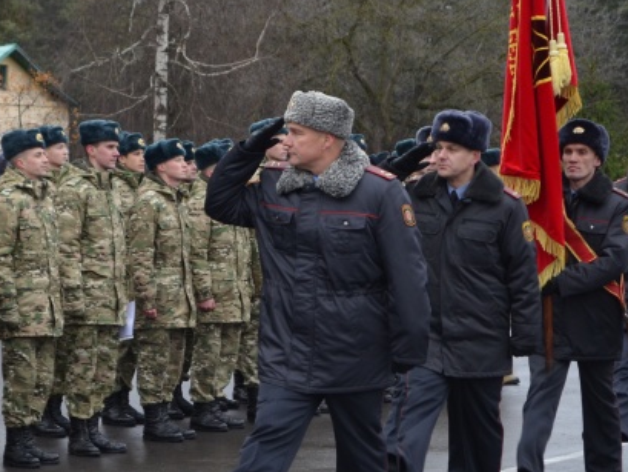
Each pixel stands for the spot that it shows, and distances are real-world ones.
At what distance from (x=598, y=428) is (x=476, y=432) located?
129 cm

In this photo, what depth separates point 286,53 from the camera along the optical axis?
39785mm

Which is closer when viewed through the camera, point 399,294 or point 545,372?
point 399,294

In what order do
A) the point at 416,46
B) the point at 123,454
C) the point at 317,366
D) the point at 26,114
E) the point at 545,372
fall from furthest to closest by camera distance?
the point at 26,114 → the point at 416,46 → the point at 123,454 → the point at 545,372 → the point at 317,366

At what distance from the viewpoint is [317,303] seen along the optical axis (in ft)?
25.3

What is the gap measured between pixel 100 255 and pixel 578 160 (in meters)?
3.40

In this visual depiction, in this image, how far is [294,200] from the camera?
7.75 m

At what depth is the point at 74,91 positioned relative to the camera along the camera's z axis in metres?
35.4

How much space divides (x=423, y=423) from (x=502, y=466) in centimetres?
229

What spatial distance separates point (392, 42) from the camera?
40525 millimetres

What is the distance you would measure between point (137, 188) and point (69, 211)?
1154 mm

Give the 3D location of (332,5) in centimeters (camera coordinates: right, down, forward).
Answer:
(42, -527, 4071)

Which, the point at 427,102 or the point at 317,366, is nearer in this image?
the point at 317,366

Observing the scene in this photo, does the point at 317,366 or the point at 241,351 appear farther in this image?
the point at 241,351

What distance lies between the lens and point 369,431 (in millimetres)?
7811

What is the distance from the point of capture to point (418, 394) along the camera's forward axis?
923 centimetres

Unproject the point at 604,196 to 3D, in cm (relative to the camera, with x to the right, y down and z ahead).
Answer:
(164, -23, 1019)

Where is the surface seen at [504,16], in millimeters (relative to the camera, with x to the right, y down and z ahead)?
(4507, -5214, 42513)

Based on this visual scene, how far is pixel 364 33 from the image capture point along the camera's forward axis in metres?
41.0

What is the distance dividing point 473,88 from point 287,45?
5211 mm

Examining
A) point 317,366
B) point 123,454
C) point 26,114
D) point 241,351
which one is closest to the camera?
point 317,366

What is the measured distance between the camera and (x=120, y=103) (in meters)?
34.8

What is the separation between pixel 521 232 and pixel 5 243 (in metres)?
3.77
